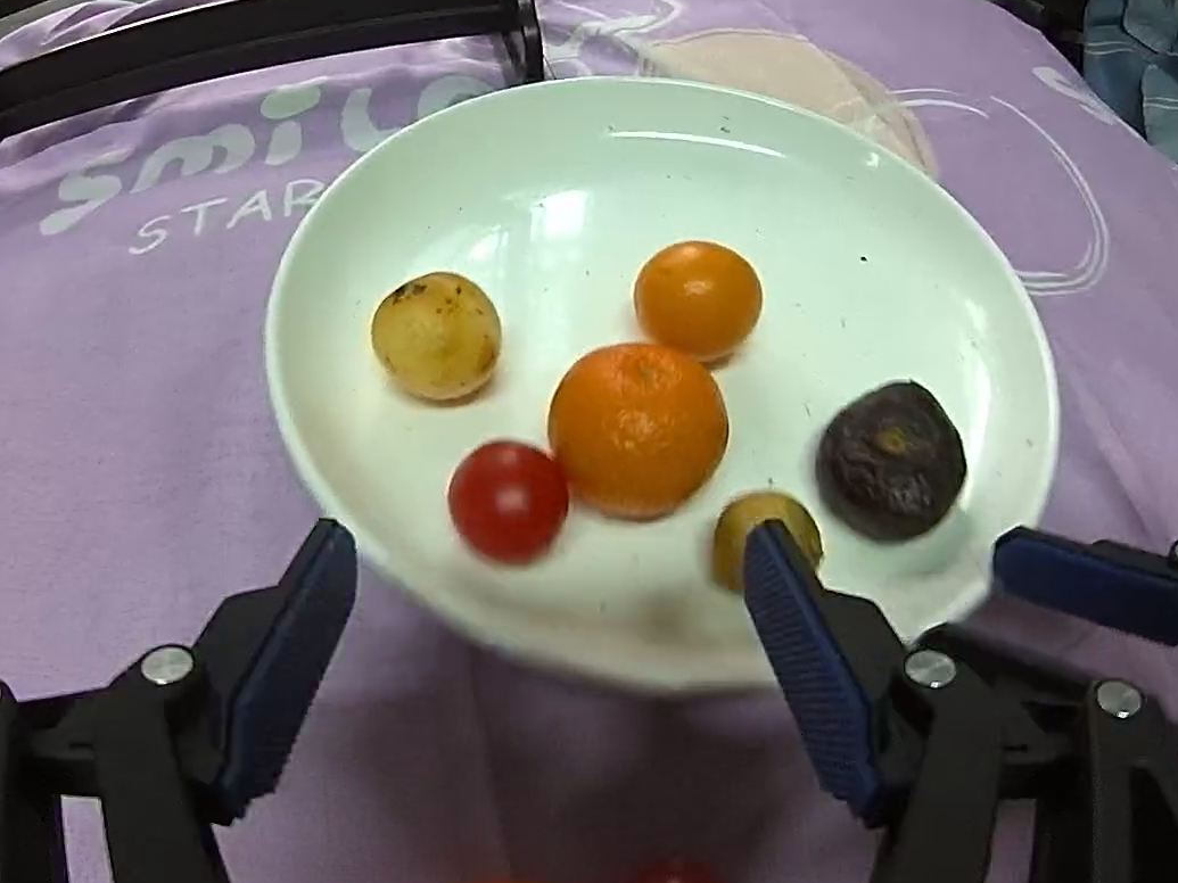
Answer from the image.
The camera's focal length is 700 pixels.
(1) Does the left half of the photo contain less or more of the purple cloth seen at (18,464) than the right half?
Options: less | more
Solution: more
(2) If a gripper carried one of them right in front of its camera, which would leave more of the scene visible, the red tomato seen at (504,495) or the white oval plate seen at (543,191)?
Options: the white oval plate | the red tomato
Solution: the red tomato
